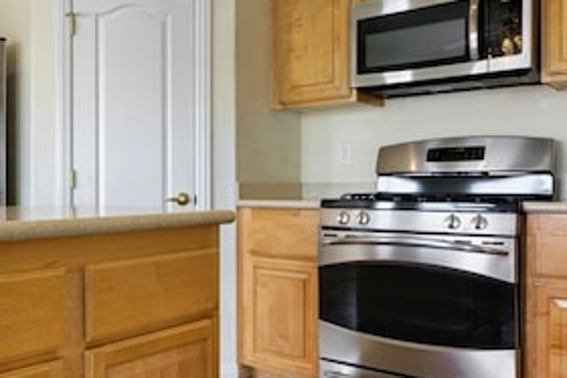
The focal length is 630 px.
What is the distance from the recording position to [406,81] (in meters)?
3.01

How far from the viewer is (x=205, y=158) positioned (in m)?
3.08

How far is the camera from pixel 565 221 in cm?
235

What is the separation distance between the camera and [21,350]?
111 cm

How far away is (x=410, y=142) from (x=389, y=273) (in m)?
0.85

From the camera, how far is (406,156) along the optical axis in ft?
10.5

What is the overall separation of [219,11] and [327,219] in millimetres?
1163

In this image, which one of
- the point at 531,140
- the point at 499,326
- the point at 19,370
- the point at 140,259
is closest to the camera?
the point at 19,370

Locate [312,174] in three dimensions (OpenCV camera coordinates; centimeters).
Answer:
(14, -8, 360)

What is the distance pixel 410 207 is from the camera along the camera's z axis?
2601 millimetres

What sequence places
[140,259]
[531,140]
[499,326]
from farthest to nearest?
[531,140], [499,326], [140,259]

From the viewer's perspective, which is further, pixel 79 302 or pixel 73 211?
pixel 73 211

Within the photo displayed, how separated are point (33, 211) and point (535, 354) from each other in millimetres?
1835

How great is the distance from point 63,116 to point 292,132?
1.27 metres

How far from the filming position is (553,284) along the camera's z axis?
2.38 metres

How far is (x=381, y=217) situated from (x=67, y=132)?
151cm

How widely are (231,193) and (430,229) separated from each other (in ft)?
3.24

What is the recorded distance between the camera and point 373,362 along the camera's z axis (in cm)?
269

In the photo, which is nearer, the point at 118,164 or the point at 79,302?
the point at 79,302

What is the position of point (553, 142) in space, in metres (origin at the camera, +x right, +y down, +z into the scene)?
(1.11, -0.20, 2.93)

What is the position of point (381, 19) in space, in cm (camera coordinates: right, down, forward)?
(43, -79, 306)

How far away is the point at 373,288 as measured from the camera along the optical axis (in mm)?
2689
